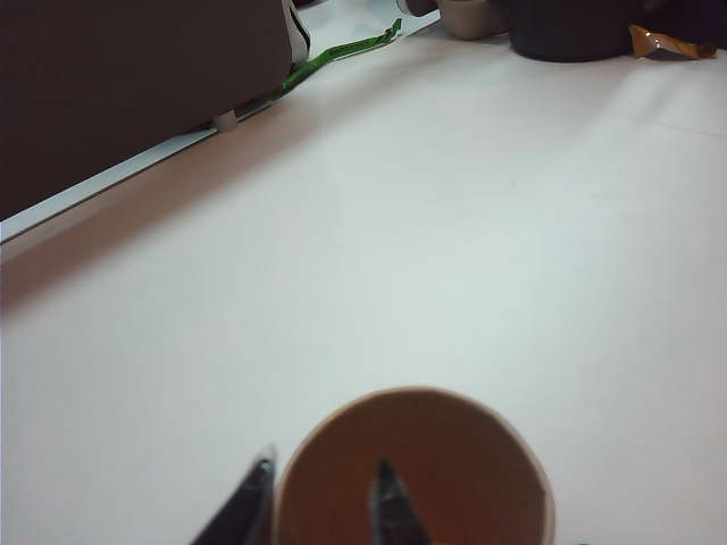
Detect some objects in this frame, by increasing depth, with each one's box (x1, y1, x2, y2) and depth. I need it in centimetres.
orange wrapper: [628, 25, 717, 59]; 54.9 cm
black pot: [491, 0, 649, 61]; 57.3 cm
green wrapper: [276, 18, 402, 97]; 63.8 cm

